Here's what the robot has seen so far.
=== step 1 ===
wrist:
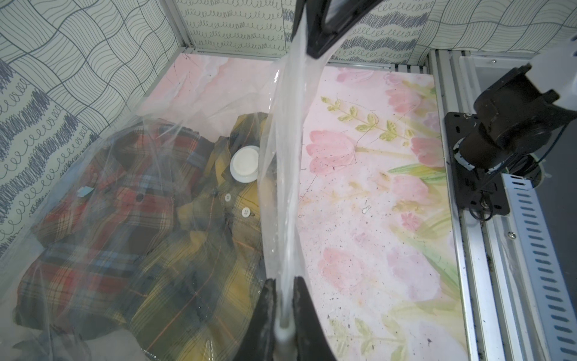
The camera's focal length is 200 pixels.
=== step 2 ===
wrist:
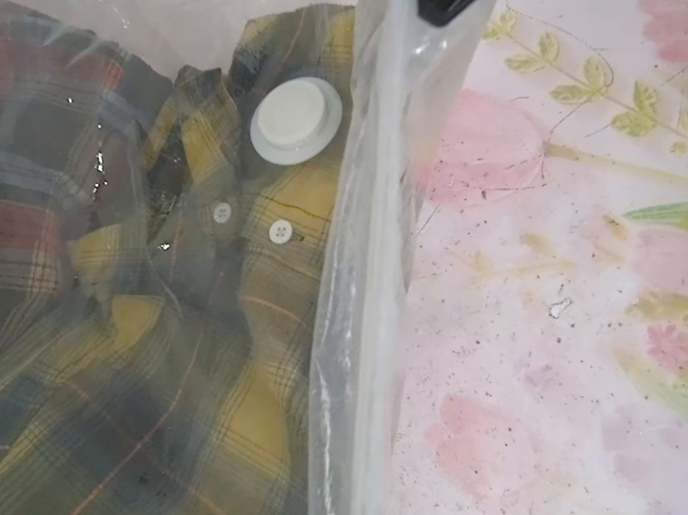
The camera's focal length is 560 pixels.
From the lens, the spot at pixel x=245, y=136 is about 13.8 inches away.
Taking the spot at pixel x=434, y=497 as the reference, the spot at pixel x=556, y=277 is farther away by 2.3 inches.
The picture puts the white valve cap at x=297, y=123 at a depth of 12.0 inches.
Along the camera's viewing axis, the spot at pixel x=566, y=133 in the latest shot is 16.8 inches out.
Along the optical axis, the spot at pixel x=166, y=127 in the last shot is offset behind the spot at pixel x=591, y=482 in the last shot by 2.3 inches.
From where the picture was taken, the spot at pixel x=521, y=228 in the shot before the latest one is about 12.3 inches away.
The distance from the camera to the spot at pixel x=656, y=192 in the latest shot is 15.9 inches.
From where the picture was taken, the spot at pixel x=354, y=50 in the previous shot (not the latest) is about 22.5 inches away.
